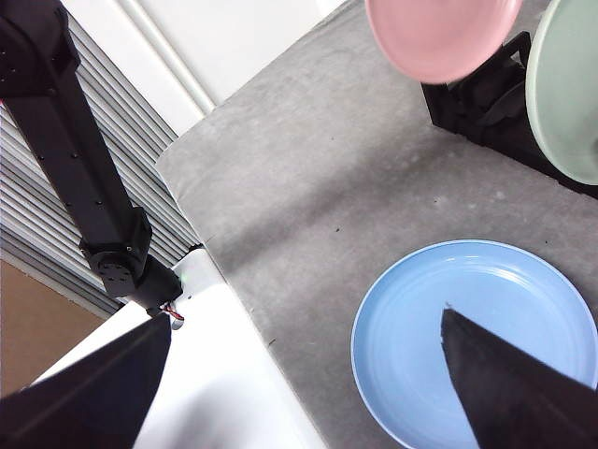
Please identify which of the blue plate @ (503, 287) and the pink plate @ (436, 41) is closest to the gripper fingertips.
blue plate
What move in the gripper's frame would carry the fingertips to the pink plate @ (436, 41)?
right by 124 mm, up by 87 mm, forward by 333 mm
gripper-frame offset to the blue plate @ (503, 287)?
right by 177 mm, down by 121 mm, forward by 231 mm
